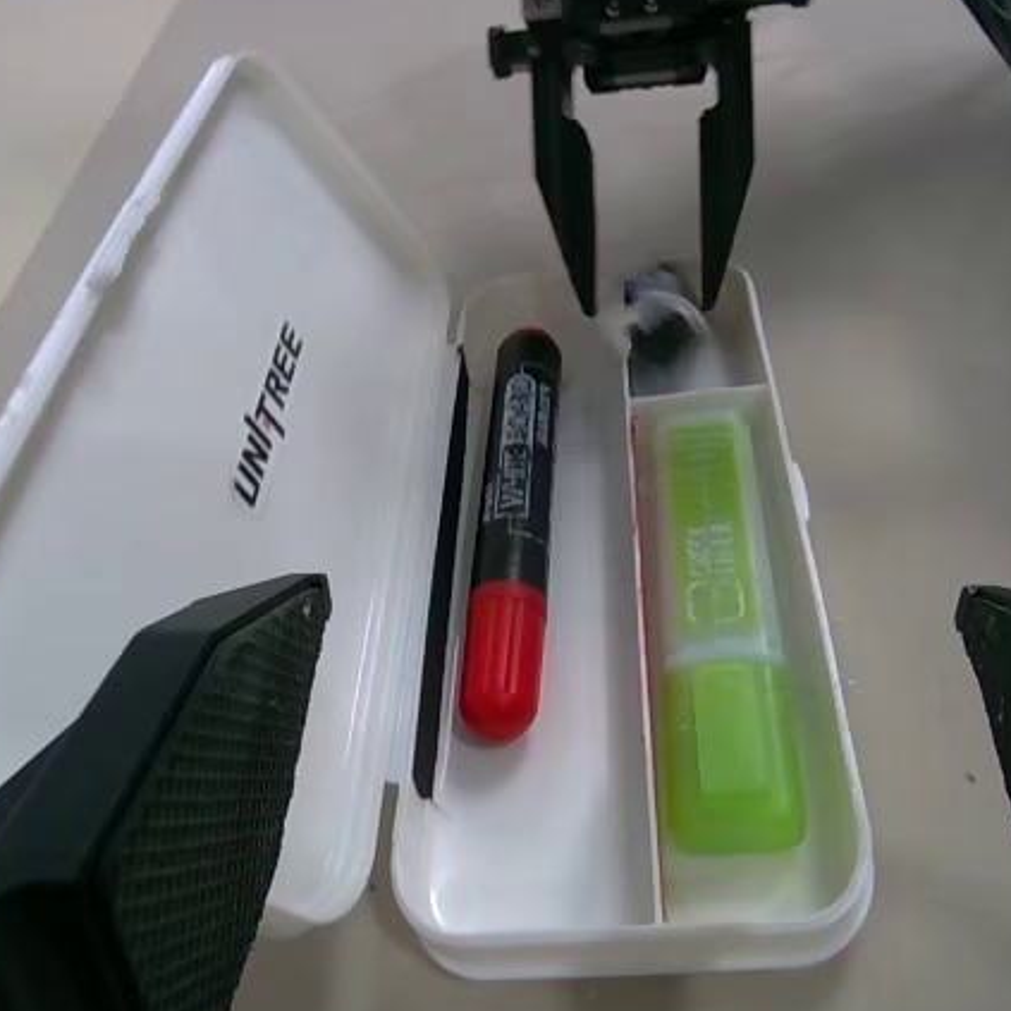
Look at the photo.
the light green marker near (x=732, y=780) width (inches) = 0.9
lens-to-light green marker near (x=732, y=780) distance (inches) = 6.7
the red marker near (x=510, y=586) grip opening (inches) = 0.6
straight-line distance the lid near (x=228, y=414) to the red marker near (x=510, y=586) (inches) = 2.6
